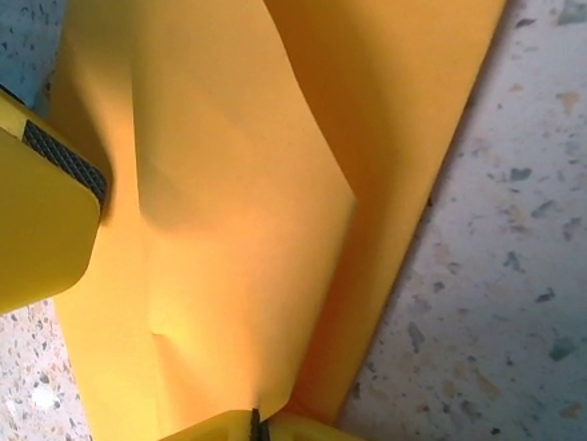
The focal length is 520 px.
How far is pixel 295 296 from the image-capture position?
0.087 meters

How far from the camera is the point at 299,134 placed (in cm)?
8.4

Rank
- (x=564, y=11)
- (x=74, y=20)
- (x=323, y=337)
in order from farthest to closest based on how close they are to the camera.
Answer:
(x=74, y=20) → (x=323, y=337) → (x=564, y=11)

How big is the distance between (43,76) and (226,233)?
0.073 meters

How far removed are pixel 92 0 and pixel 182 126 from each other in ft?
0.136

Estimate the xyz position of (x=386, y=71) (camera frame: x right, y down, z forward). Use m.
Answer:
(0.013, -0.021, 0.078)

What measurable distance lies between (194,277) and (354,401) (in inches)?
1.43

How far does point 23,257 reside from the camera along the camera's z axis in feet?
0.224

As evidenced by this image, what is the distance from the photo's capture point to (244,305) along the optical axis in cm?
9.2

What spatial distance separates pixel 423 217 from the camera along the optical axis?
0.259 feet

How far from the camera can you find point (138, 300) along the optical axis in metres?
0.113

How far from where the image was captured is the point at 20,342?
5.68 inches

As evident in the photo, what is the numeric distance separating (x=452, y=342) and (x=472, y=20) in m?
0.045

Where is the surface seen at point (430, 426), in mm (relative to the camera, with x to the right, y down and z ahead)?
(21, 32, 81)

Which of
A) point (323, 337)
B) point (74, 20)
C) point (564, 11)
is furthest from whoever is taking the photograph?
point (74, 20)

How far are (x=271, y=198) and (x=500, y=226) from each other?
0.035 metres

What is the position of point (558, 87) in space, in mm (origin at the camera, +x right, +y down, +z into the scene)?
(33, -17, 68)

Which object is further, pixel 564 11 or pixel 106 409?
pixel 106 409

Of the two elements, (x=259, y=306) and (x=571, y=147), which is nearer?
(x=571, y=147)

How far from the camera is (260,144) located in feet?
0.288

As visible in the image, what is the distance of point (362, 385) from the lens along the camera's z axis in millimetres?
86

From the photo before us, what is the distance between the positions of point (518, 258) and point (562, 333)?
0.011m

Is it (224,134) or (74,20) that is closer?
(224,134)
